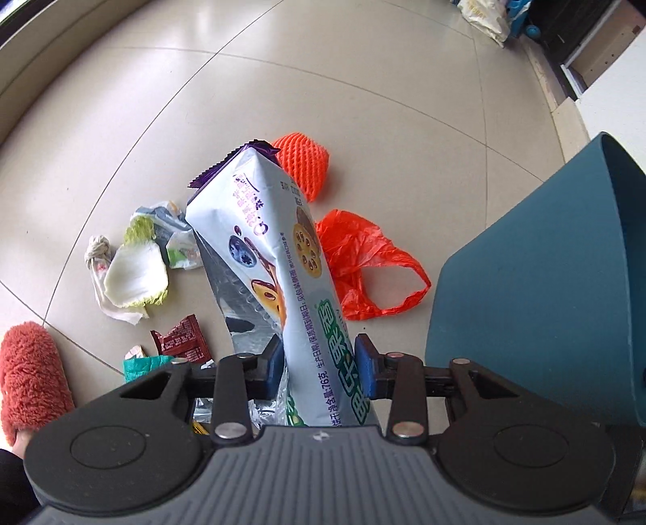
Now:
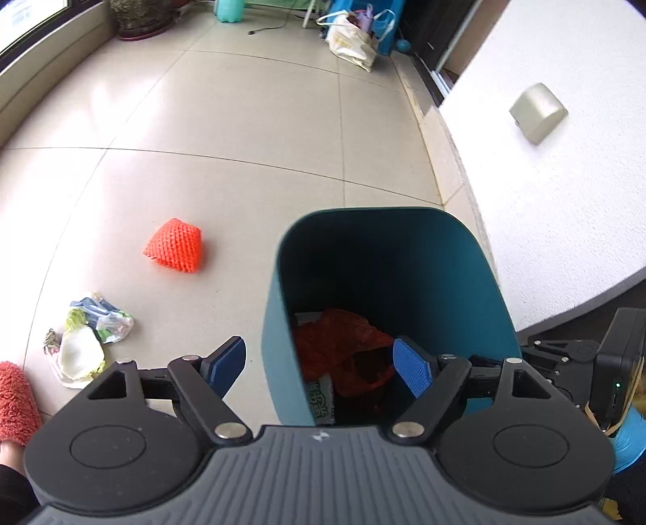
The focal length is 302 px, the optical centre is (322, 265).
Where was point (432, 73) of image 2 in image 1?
[562, 66]
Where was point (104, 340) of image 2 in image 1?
[173, 264]
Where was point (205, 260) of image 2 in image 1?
[327, 190]
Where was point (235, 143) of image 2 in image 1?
[371, 75]
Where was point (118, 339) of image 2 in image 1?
[193, 266]
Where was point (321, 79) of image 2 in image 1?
[457, 40]
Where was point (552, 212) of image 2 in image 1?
out of view
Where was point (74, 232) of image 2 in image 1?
[161, 131]
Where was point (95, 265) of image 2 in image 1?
[181, 171]
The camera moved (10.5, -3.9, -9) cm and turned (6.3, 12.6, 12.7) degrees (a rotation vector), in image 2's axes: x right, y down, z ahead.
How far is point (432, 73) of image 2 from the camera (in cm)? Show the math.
Match in image 1: (562, 66)
Lens distortion: too large to triangulate
Estimated depth ~ 106.2 cm
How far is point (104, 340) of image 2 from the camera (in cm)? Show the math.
Match in image 1: (173, 264)
Lens distortion: too large to triangulate
Estimated depth ~ 38.3 cm
